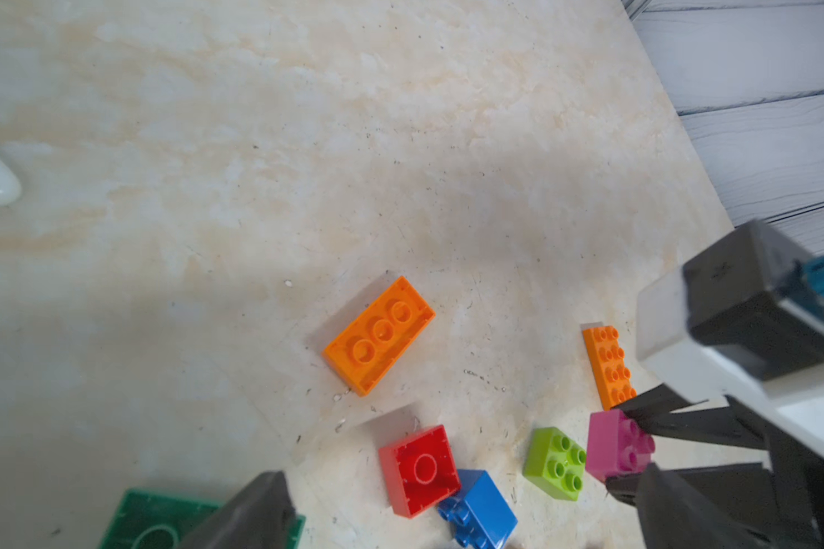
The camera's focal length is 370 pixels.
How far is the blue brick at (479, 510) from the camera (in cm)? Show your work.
Actual size: about 2.8 cm
Edges: (453, 526), (502, 496)
Size in pixels = sqrt((502 - 453)^2 + (526 - 496)^2) = 57 px
Distance from the camera = focal length * actual size / size in pixels = 370 * 2.8 / 57 = 18.2 cm
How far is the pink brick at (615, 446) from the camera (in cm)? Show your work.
Actual size: about 3.3 cm
Edges: (587, 444), (654, 449)
Size in pixels = sqrt((654 - 587)^2 + (449 - 444)^2) = 67 px
Distance from the camera = focal length * actual size / size in pixels = 370 * 3.3 / 67 = 18.2 cm
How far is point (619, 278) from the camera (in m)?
0.378
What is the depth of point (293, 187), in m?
0.224
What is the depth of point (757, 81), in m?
0.592
